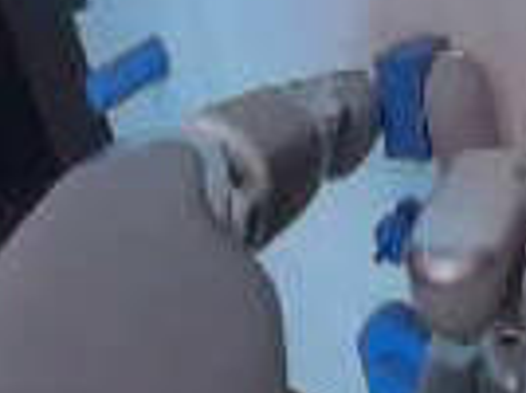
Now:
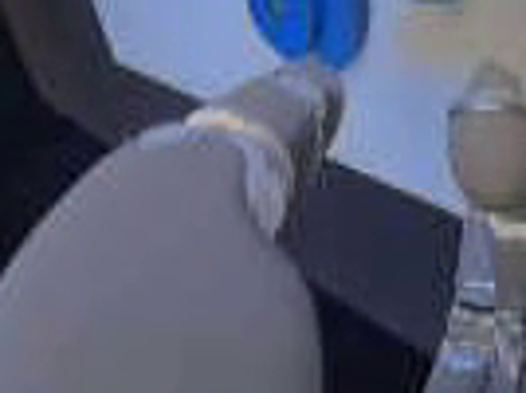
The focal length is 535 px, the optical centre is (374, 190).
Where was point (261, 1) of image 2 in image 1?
out of view
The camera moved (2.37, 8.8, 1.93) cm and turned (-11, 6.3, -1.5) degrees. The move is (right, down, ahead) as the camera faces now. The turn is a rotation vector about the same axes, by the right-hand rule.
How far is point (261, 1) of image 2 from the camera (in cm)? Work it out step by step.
In image 1: out of view, so can't triangulate
Depth by eye: about 20.7 cm
